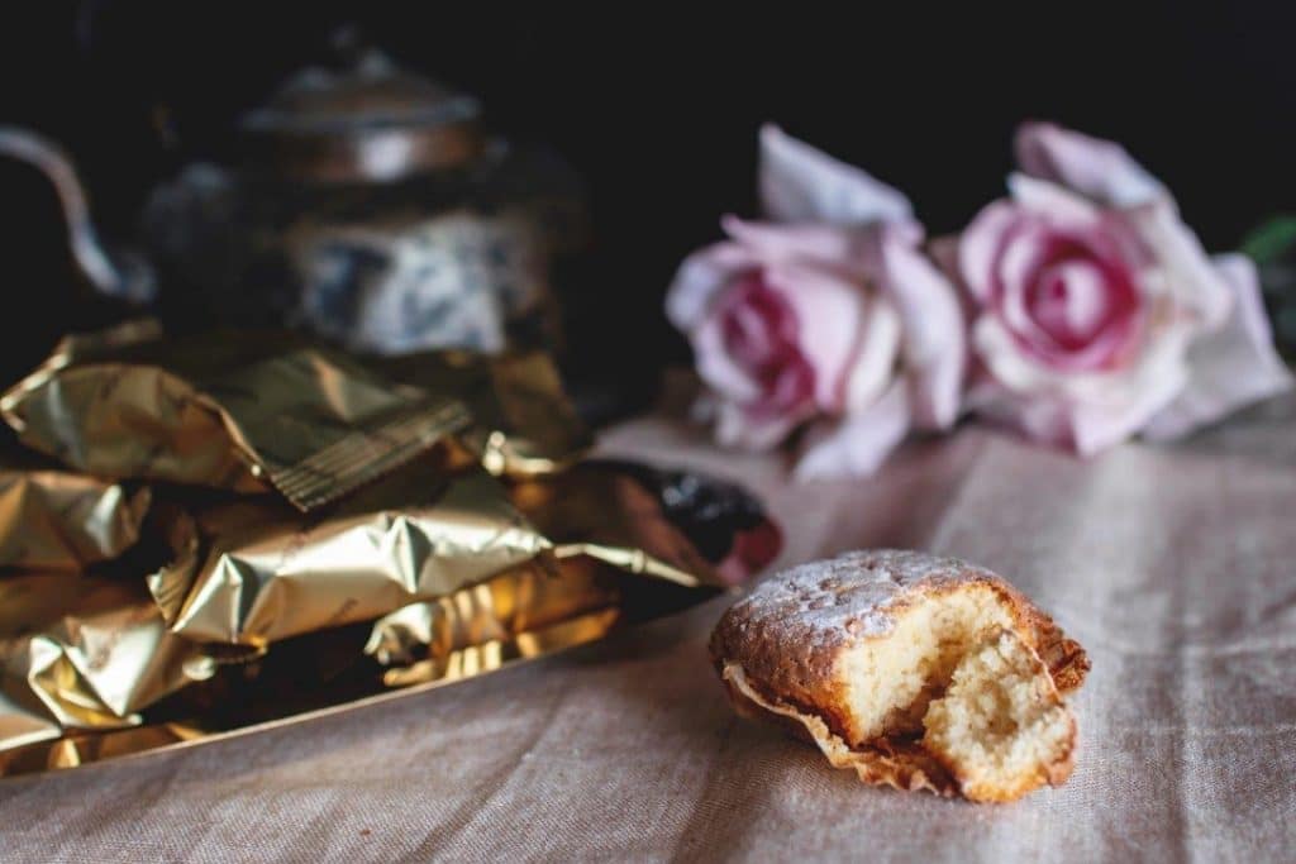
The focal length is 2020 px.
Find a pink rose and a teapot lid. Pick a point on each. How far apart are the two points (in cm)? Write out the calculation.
Pink rose: at (822, 316), depth ≈ 52.8 cm
Teapot lid: at (362, 123), depth ≈ 53.3 cm
Gap across the image ≈ 13.2 cm
Depth gap = 53.3 − 52.8 = 0.5 cm
Total distance = √(gap across the image² + depth gap²) = √(13.2² + 0.5²) = 13.2 cm
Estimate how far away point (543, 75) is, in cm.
64.6
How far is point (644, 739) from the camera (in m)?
0.397
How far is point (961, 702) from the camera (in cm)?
36.5
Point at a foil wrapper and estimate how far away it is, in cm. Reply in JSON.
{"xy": [338, 555], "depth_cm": 39.3}
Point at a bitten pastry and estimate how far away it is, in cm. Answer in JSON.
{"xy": [909, 671], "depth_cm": 37.5}
